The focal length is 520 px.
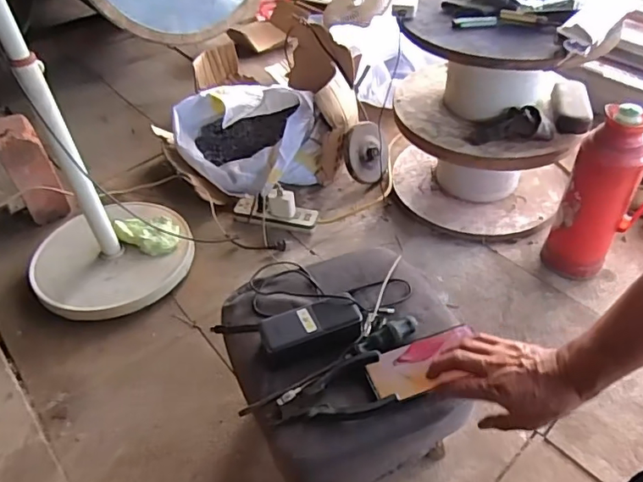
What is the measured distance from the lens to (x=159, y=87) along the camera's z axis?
5.728ft

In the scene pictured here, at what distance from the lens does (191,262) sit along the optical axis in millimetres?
1124

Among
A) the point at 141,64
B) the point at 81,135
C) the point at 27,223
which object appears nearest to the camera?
the point at 27,223

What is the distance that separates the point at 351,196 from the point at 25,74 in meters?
0.713

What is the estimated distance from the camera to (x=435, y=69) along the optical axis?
1.206 metres

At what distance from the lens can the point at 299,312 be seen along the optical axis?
68.8cm

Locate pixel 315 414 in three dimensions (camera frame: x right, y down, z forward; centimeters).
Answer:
(-0.6, 20.6, 61.7)

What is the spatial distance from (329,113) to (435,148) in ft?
0.942

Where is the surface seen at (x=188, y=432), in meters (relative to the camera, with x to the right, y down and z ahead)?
(-0.218, 0.318, 0.872)

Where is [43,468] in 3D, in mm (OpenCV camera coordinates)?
(-436, 360, 840)

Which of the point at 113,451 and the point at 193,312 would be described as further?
the point at 193,312

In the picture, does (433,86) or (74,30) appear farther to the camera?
(74,30)

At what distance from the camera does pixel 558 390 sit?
0.515m

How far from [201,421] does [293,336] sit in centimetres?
33.4

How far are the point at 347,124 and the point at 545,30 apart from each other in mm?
474

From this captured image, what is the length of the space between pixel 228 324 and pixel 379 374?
0.743 ft

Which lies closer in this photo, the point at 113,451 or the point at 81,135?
the point at 113,451

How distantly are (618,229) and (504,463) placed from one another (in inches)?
20.33

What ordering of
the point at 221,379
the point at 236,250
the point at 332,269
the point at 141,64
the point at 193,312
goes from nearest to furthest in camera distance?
1. the point at 332,269
2. the point at 221,379
3. the point at 193,312
4. the point at 236,250
5. the point at 141,64

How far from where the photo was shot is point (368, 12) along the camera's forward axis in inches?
71.63

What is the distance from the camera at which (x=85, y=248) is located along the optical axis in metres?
1.148

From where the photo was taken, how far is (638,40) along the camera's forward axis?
133.6 cm

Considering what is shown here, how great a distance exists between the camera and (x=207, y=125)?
4.647ft
